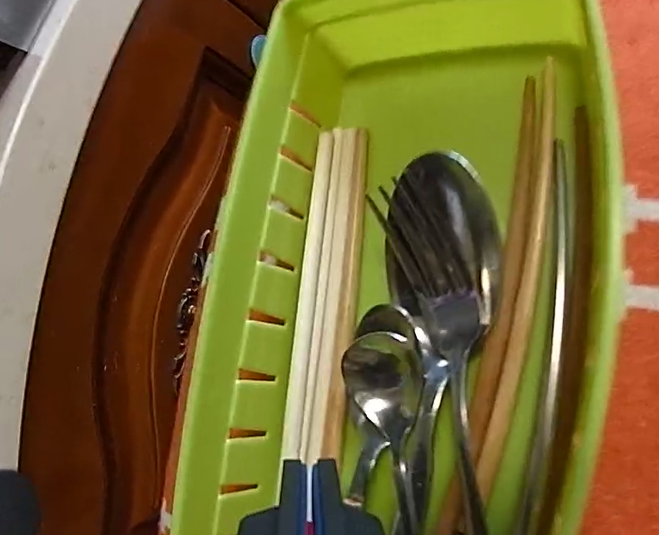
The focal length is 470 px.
camera range to the fork at (439,275) = 14 cm
Euclidean the surface at (317,121)–the surface at (657,413) = 16 cm
larger camera distance the surface at (467,208) or the surface at (381,250) = the surface at (381,250)
